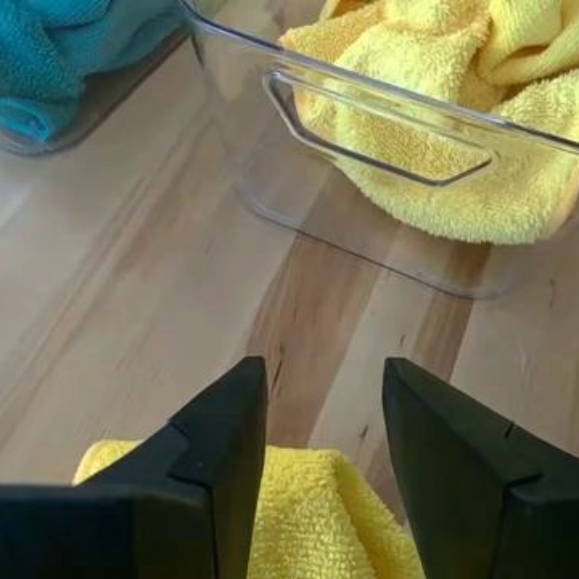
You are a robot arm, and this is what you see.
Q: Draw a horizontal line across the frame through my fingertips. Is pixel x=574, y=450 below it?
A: yes
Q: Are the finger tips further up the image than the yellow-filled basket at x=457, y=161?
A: no
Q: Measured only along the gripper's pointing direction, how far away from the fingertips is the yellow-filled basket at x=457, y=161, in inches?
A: 2.9
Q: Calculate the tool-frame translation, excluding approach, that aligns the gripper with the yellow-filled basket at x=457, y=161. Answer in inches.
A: 1.8 right; 1.5 up
